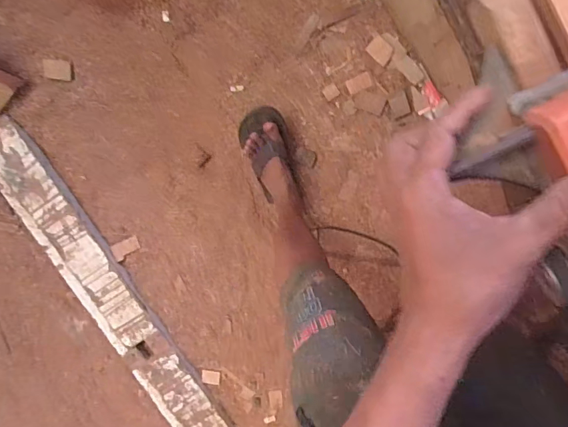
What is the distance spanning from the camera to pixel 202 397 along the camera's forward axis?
4.117ft

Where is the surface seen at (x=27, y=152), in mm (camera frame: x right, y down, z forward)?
(-687, -163, 1230)

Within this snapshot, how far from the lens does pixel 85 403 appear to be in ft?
4.445

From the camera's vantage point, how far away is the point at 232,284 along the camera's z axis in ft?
3.956

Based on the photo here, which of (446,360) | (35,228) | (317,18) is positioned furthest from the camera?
(35,228)

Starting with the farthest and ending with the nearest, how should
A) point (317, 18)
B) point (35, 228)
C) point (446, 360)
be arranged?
point (35, 228) > point (317, 18) > point (446, 360)

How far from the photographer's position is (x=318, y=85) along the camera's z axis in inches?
45.74

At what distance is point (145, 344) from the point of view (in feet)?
4.081

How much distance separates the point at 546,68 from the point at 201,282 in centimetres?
105.8

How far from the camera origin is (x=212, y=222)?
1.180m

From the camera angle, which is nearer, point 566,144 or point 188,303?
point 566,144

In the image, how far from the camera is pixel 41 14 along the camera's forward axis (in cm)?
120.3

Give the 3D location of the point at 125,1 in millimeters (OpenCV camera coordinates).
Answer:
(-404, -540, 1172)

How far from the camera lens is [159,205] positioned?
1205mm

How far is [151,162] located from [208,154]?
0.492 feet

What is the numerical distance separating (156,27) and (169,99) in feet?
0.606

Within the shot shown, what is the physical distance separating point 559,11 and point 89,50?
1162 mm

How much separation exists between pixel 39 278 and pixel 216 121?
681 mm

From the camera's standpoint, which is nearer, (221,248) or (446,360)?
(446,360)

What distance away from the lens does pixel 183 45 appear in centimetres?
116.8

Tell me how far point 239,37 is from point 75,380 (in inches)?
42.02

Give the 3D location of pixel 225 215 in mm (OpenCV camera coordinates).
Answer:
(-148, 5, 1171)
